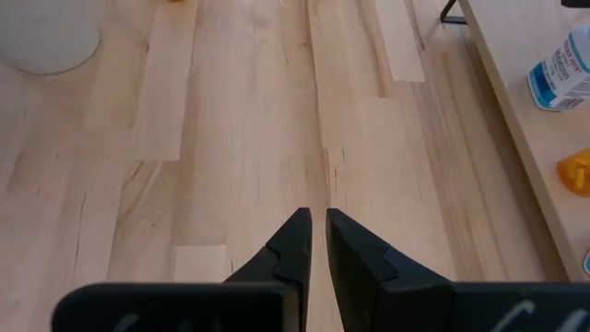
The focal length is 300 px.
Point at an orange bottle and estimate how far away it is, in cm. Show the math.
Position in the image: (574, 165)
Endpoints: (573, 155), (573, 192)
Size in the image = 192 - 155 = 37 px
Actual size ≈ 3.3 cm
Depth = focal length * actual size / size in the image = 300 * 3.3 / 37 = 26.8 cm
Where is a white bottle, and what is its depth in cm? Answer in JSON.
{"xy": [560, 75], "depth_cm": 27.3}
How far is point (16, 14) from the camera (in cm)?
24.6
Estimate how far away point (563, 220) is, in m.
0.253
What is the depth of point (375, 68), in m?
0.356
